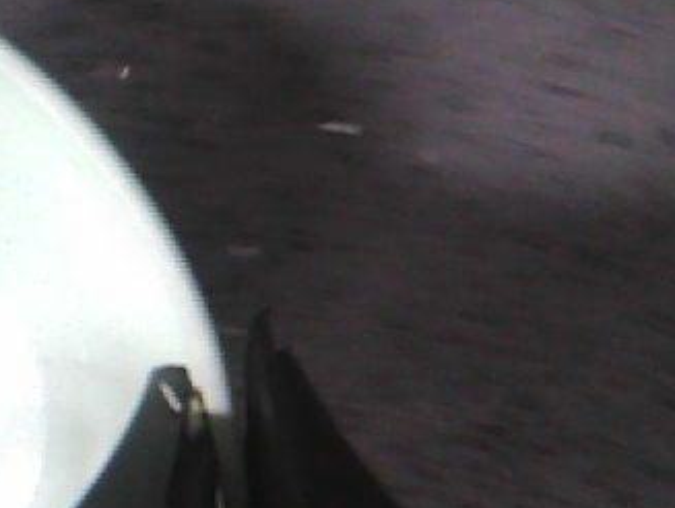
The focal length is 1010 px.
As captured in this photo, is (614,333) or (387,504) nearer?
(387,504)

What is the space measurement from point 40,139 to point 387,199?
7.0 centimetres

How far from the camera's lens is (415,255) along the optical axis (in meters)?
0.179

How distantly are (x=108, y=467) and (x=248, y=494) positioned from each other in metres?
0.015

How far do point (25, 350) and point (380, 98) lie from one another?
0.075m

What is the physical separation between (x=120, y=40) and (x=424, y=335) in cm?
7.8

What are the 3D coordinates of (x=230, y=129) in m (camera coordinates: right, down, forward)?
(-0.019, -0.023, 0.184)

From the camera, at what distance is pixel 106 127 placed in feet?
0.621

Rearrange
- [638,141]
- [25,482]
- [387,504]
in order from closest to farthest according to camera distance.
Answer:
[387,504] → [25,482] → [638,141]

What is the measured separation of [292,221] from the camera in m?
0.183

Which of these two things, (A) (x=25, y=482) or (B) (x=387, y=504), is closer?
(B) (x=387, y=504)

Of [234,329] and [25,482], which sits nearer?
[25,482]

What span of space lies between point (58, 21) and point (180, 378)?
0.108m

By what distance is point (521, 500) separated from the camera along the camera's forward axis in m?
0.178

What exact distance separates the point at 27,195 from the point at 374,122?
67 millimetres

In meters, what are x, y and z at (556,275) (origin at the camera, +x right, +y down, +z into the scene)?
(0.036, 0.003, 0.175)

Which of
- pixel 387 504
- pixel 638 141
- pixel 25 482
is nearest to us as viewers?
pixel 387 504

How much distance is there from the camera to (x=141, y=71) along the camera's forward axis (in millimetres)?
188

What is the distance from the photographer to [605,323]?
0.174m

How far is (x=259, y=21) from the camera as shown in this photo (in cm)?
18.3

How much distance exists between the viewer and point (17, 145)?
13.1cm

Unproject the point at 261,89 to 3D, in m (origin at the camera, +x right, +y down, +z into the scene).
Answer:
(-0.014, -0.030, 0.183)

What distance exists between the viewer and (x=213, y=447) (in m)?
0.096
